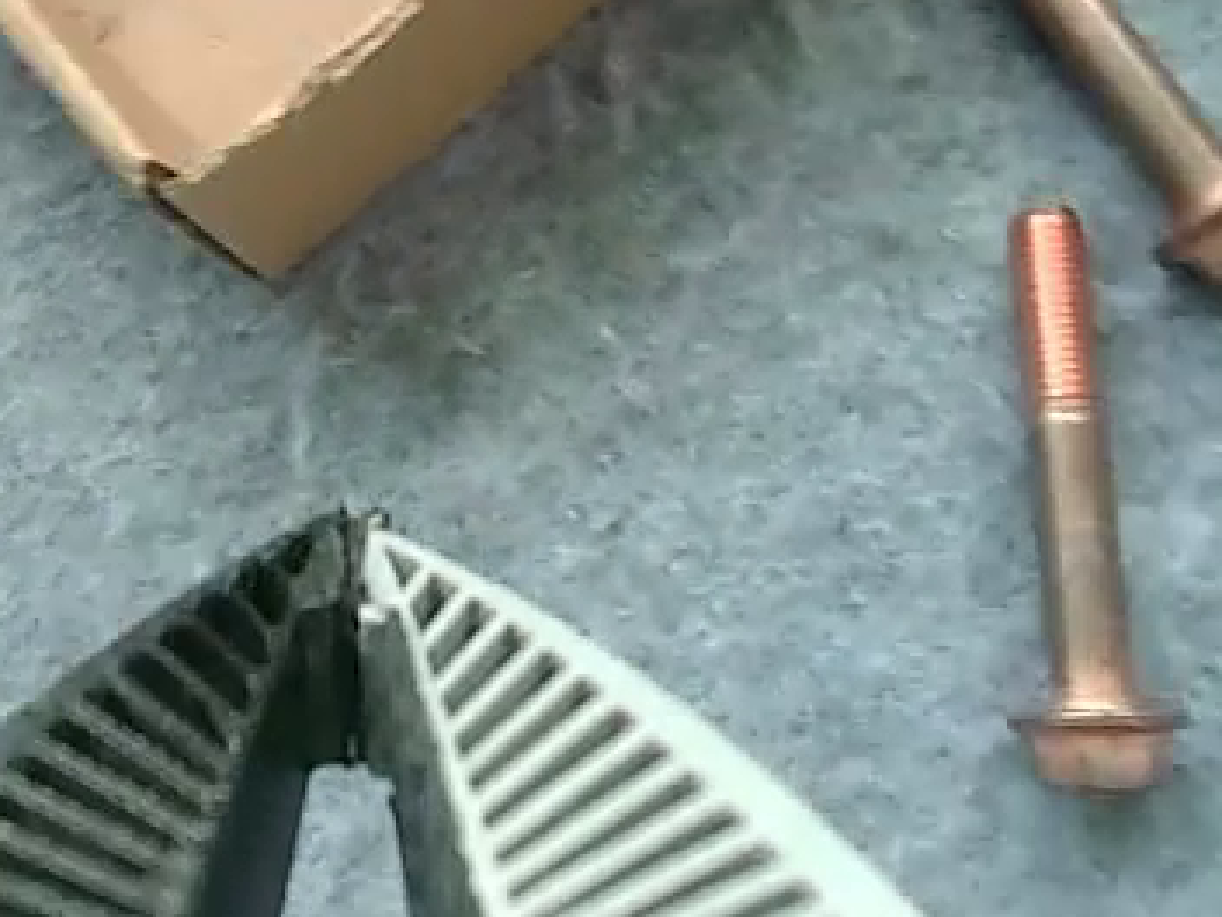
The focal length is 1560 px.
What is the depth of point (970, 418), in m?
0.210
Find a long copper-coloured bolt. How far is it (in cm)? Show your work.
Position in the image: (1067, 488)
Opposite edges: (1090, 257), (1098, 789)
Size in pixels = √((1098 − 1090)² + (789 − 257)²) = 532 px
True size ≈ 6.9 cm
Depth = focal length × true size / size in pixels = 1560 × 6.9 / 532 = 20.2 cm
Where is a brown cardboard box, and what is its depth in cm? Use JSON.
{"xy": [487, 1], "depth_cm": 20.1}
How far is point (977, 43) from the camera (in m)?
0.221
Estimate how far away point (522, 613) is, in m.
0.114
